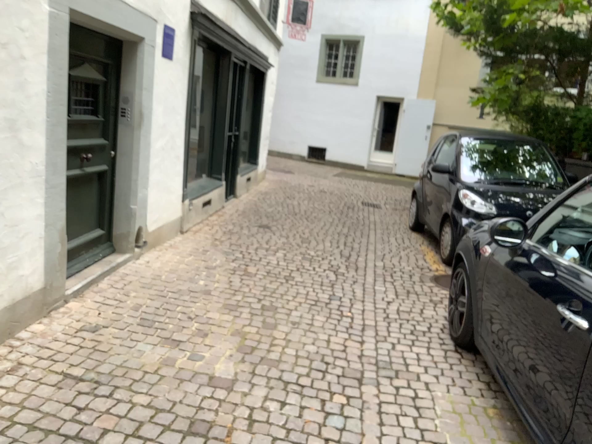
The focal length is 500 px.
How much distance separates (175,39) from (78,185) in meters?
1.88

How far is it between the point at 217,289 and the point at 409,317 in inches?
60.5

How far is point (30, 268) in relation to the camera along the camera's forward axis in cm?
291

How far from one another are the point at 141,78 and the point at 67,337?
92.5 inches

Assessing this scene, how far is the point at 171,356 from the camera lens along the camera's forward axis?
2826mm

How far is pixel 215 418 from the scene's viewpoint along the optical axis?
2314 mm

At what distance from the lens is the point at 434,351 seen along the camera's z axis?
331 centimetres

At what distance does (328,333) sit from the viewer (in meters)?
3.44

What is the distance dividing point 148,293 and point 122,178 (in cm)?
115

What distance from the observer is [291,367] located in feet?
9.50

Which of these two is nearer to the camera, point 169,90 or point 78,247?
point 78,247

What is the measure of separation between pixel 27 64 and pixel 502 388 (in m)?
3.21

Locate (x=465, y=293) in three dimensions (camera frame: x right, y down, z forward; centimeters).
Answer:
(118, 48, 336)

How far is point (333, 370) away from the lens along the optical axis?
294 centimetres

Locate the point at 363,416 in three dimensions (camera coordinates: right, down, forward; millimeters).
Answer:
(364, 982, 2510)

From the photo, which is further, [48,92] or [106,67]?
[106,67]

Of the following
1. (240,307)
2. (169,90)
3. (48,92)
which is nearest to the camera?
(48,92)

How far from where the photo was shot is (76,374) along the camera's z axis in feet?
8.23

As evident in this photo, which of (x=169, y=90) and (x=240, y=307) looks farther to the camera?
(x=169, y=90)

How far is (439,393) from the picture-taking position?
9.16ft

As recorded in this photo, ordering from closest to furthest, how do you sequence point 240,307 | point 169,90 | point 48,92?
point 48,92 < point 240,307 < point 169,90

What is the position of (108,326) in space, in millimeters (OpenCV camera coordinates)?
(-1128, 642, 3064)

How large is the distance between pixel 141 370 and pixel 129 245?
79.6 inches
